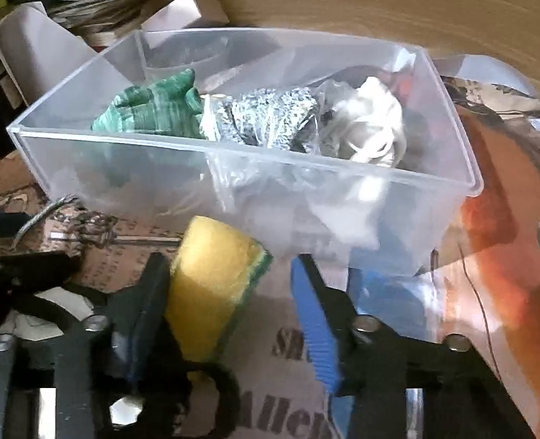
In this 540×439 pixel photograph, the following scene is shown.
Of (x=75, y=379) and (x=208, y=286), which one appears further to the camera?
(x=208, y=286)

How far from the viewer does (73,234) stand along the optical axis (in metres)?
0.188

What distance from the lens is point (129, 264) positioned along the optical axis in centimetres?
17.3

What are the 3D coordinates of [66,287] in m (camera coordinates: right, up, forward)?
(-0.104, -0.039, 0.140)

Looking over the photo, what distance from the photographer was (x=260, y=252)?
116 millimetres

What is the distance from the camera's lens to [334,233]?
14.8cm

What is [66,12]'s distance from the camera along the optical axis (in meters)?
0.229

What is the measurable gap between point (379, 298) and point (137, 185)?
138 millimetres

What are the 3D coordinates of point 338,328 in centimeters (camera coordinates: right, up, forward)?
(1.9, -3.0, 8.3)

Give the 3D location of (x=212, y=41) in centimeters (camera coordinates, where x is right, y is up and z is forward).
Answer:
(-4.6, 15.0, 23.9)

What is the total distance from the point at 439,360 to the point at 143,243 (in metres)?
0.165

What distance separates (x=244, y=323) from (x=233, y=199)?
60mm

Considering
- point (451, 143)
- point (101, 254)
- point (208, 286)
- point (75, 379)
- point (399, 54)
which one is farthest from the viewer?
point (399, 54)

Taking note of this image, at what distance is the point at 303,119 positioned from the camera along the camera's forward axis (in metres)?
0.158

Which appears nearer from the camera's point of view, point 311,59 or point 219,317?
point 219,317

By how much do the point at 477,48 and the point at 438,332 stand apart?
0.302 m

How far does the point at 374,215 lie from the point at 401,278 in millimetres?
50

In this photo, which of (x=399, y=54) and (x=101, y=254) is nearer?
(x=101, y=254)

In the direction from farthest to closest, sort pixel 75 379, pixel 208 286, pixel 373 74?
pixel 373 74 → pixel 208 286 → pixel 75 379

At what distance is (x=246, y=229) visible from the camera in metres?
0.163

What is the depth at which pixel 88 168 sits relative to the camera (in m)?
0.157

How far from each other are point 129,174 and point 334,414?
5.91 inches

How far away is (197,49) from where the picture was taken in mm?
250
